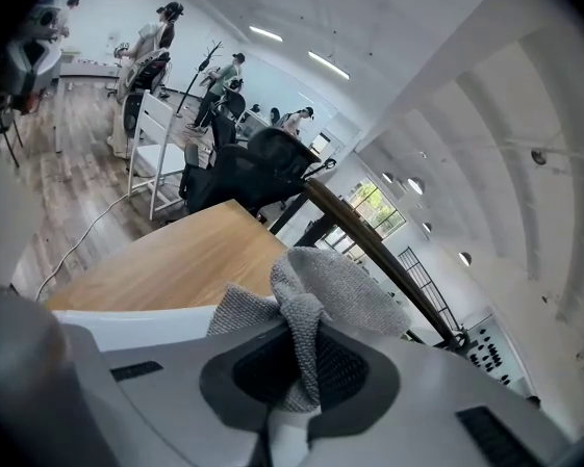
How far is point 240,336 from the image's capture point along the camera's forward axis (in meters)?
0.070

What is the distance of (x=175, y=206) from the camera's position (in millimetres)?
1317

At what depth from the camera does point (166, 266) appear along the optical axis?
1.000 feet

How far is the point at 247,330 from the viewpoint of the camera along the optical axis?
0.243 ft

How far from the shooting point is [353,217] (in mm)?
634

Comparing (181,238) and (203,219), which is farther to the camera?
(203,219)

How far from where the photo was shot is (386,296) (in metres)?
0.100

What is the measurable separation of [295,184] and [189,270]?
0.613 meters

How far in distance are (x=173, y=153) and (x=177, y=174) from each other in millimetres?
640

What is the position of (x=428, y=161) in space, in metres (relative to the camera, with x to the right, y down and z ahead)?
(4.031, -2.236, 3.563)

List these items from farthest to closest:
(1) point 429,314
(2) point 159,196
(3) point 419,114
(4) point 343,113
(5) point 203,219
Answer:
(4) point 343,113 > (3) point 419,114 > (2) point 159,196 > (1) point 429,314 > (5) point 203,219

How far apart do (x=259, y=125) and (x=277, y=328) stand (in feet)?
18.557

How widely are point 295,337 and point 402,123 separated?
213.88 inches

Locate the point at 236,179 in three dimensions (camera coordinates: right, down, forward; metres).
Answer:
(-0.265, -0.260, 0.726)

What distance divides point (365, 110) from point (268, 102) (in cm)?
301.0

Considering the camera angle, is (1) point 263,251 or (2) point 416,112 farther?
(2) point 416,112

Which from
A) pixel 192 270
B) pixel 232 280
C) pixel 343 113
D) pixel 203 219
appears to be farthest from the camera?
pixel 343 113

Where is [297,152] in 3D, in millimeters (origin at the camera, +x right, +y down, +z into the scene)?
(18, -337, 617)

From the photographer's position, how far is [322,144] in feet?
15.811

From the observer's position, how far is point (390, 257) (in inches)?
25.67

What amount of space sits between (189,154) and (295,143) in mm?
691

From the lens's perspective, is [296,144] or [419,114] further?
[419,114]

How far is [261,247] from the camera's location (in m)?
0.553
